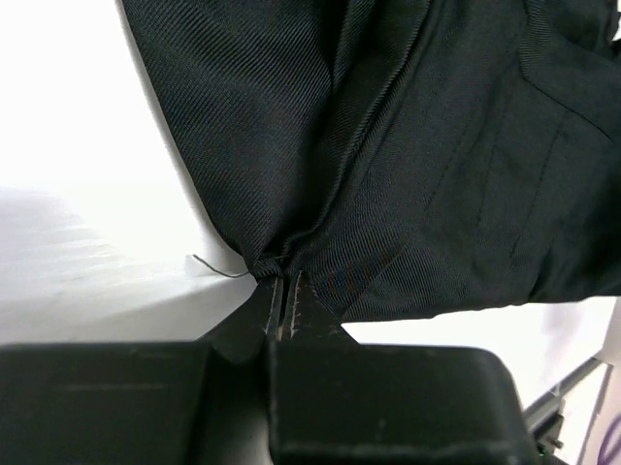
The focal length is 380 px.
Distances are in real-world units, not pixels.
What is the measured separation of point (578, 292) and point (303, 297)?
1.001 ft

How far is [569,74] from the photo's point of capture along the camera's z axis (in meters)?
0.243

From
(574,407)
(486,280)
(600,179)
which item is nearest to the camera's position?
(486,280)

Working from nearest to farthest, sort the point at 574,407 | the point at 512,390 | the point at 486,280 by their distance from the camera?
the point at 512,390
the point at 486,280
the point at 574,407

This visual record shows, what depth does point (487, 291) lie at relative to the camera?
9.28 inches

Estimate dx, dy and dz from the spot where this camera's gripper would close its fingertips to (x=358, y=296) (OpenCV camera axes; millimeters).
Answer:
(30, 10, 19)

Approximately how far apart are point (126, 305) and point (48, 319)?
0.83 inches

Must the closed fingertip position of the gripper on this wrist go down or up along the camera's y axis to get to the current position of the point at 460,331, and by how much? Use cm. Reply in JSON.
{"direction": "down", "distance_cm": 5.0}

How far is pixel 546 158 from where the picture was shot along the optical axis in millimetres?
250

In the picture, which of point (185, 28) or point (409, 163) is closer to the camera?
point (185, 28)

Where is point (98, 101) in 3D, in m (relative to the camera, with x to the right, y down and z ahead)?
(-0.056, -0.037, 0.104)

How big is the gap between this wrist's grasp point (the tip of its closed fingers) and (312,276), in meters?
0.010

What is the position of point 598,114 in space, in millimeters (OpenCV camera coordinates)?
(210, -87, 269)

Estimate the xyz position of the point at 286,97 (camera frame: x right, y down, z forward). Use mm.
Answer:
(-6, -49, 135)

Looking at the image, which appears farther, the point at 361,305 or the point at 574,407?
the point at 574,407

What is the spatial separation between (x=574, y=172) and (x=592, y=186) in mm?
39

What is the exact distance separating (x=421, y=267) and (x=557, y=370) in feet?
1.334

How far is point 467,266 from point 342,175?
110 millimetres

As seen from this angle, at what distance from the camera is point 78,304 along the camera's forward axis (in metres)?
0.112

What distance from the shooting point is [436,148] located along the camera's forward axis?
18.2cm

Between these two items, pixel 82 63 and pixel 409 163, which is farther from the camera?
pixel 409 163

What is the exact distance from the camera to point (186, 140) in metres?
0.120

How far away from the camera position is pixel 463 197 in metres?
0.207

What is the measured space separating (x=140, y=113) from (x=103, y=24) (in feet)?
0.079

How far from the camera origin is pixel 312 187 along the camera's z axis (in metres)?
0.148

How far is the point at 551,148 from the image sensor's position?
0.822 ft

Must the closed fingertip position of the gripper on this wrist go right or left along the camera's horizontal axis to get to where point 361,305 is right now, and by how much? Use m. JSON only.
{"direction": "right", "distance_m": 0.032}
